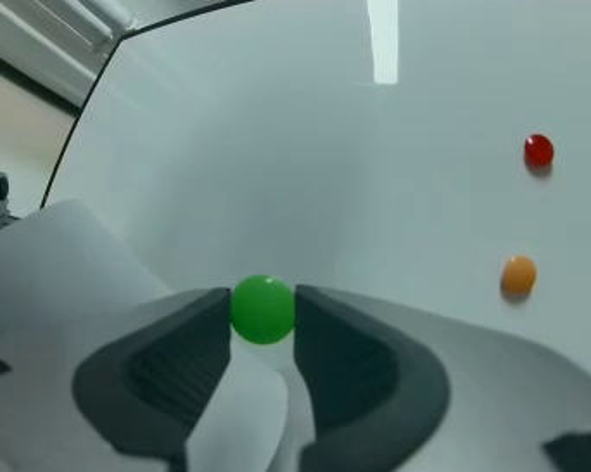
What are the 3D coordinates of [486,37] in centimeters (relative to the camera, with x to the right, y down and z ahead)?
(22.9, -20.5, 20.8)

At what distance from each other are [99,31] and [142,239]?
113.5 centimetres

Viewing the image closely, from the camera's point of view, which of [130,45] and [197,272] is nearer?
[197,272]

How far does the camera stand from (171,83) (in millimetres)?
340

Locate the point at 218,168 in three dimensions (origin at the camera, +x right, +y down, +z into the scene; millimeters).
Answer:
(-89, -76, 287)

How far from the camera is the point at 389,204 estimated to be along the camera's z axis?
229mm

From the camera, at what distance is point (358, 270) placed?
23.1 centimetres

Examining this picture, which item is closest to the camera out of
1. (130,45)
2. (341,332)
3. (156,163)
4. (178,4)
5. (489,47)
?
(341,332)

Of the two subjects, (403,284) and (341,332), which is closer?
(341,332)

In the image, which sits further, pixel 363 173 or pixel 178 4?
pixel 178 4

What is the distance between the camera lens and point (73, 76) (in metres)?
0.875

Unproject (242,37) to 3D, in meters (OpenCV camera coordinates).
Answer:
(-0.076, -0.295, 0.310)

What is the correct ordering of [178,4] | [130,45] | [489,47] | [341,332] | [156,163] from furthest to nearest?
[178,4]
[130,45]
[156,163]
[489,47]
[341,332]

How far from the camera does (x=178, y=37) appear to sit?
0.361 m

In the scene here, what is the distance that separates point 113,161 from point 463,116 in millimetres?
484

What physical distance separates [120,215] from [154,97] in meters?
0.202

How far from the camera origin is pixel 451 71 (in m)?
0.219

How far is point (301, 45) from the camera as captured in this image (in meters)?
0.277

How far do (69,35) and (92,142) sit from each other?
3.237 feet

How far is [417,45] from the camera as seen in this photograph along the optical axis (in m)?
0.233

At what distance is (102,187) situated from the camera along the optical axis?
0.351m

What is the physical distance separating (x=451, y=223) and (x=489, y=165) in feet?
0.214

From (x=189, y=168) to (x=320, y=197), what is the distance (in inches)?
6.76
